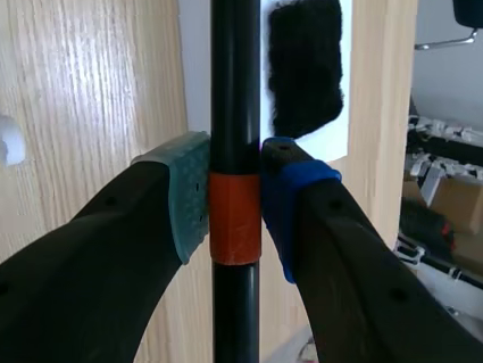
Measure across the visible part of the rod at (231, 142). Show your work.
Actual span ≈ 1.2 cm
Opposite edges: (211, 142), (259, 142)
Apparent span = 259 - 211 = 48 px
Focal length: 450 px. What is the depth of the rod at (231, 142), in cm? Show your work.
Distance from the camera = focal length · actual span / apparent span = 450 · 1.2 / 48 = 11.2 cm
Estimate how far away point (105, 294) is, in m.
0.075
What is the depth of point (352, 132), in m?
0.526
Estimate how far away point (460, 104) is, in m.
1.911
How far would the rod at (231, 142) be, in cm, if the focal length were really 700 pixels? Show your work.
Distance from the camera = focal length · actual span / apparent span = 700 · 1.2 / 48 = 17.5 cm
